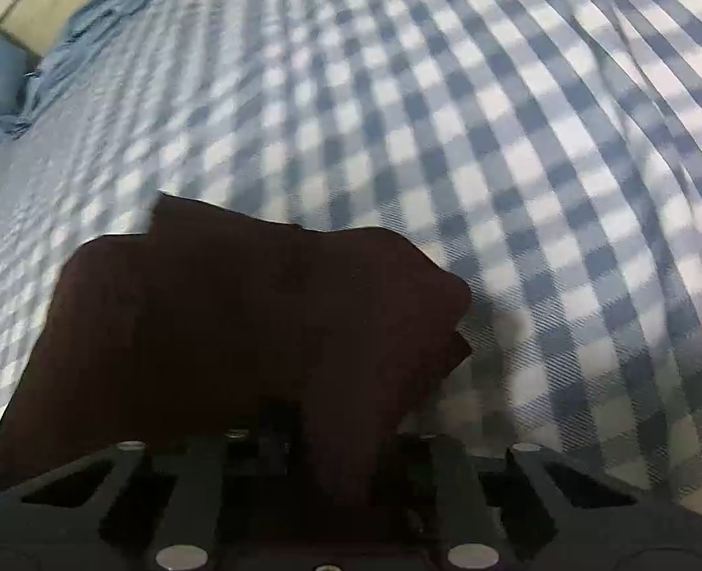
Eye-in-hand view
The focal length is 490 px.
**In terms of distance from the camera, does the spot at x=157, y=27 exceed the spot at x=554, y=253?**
yes

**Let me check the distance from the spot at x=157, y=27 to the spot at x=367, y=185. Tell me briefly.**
Roughly 0.635 m.

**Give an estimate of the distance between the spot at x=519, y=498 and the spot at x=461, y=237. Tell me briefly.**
Somewhere around 0.169 m.

